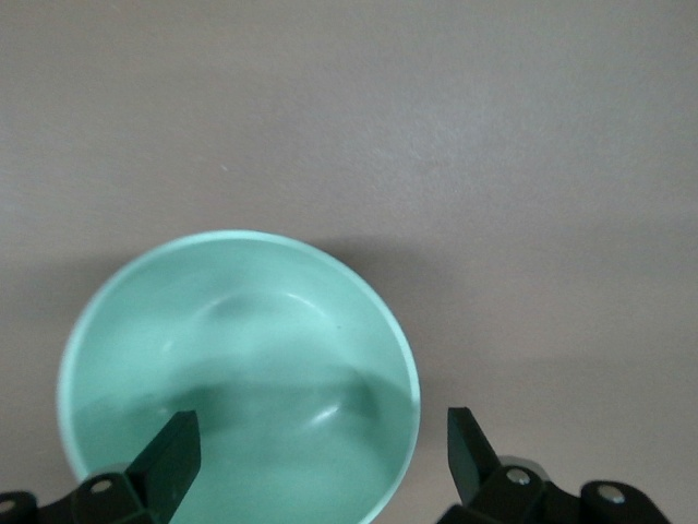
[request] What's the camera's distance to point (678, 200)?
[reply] 19.8 cm.
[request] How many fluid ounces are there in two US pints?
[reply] 32 fluid ounces
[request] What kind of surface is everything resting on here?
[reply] It is a plain, smooth, greyish-beige surface.
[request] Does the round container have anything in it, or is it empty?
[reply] It looks empty
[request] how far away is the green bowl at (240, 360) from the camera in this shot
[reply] 19.9 cm.
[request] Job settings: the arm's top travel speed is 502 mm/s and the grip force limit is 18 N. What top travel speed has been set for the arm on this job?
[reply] The arm's top travel speed is set to 502 mm/s.
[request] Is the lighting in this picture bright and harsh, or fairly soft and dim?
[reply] Fairly soft and dim
